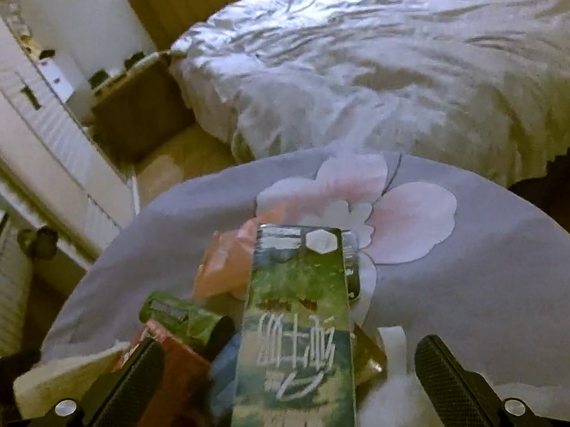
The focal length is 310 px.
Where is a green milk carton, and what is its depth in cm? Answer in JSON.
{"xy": [293, 405], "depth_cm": 11.6}
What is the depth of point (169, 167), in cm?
158.2
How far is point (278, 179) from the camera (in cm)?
28.6
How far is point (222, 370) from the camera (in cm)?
17.3
